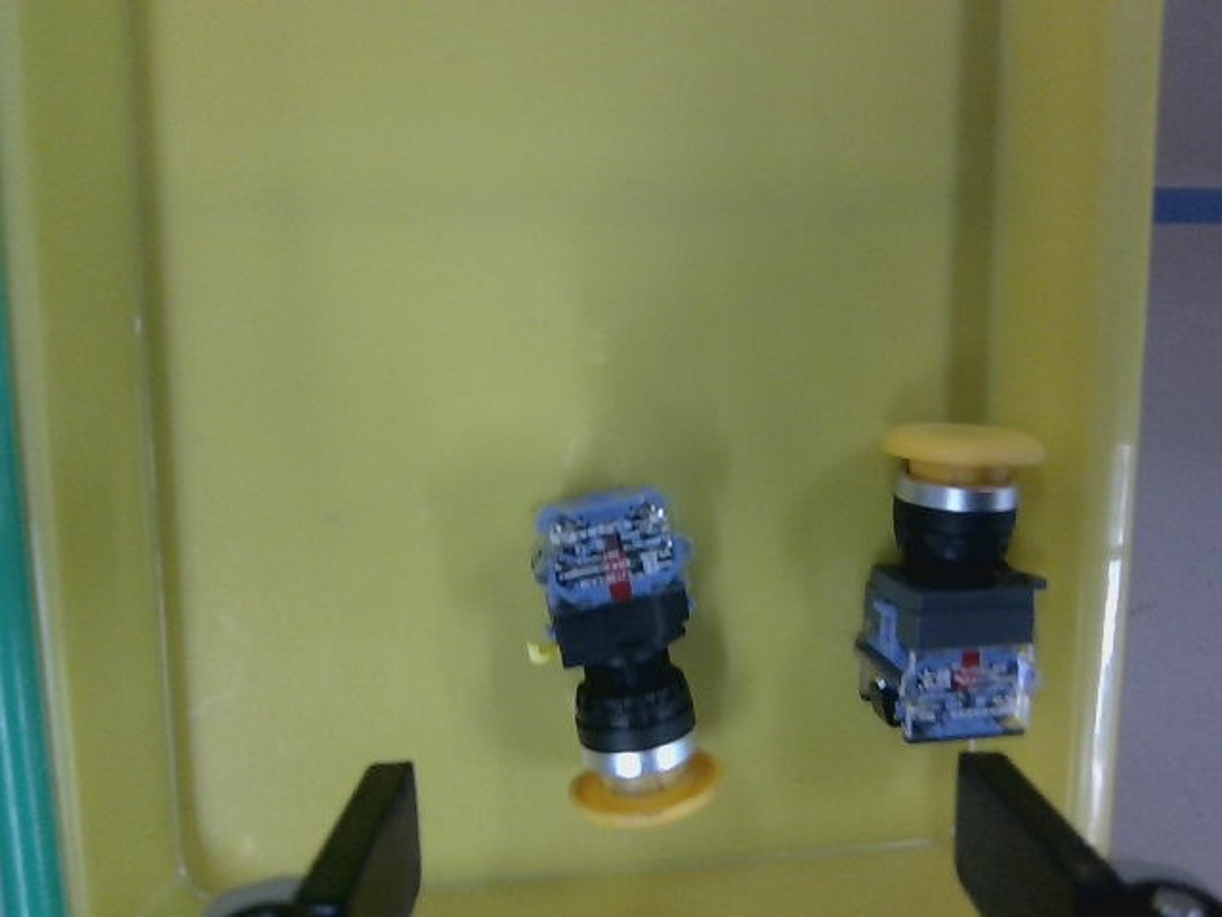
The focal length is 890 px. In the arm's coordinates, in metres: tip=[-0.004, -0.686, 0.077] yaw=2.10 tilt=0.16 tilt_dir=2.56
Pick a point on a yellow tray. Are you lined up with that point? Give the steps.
Yellow tray: pixel (379, 277)
Where the gripper would land: (635, 696)
Error right in the image ~ -0.058 m
Error up in the image ~ 0.100 m
Image right, in the arm's axes = (cos(yaw), sin(yaw)) = (cos(2.10), sin(2.10)) = (-0.505, 0.863)
Image up, in the arm's axes = (-sin(yaw), cos(yaw)) = (-0.863, -0.505)
Move = error right * image right + error up * image up = -0.058 * (-0.505, 0.863) + 0.100 * (-0.863, -0.505) = (-0.057, -0.101) m
New position = tip + move = (-0.004, -0.686) + (-0.057, -0.101) = (-0.061, -0.787) m
Length of the move = sqrt((-0.057)**2 + (-0.101)**2) = 0.116 m
Lined up (within 0.02 m)? 0.116 >= 0.02, so no
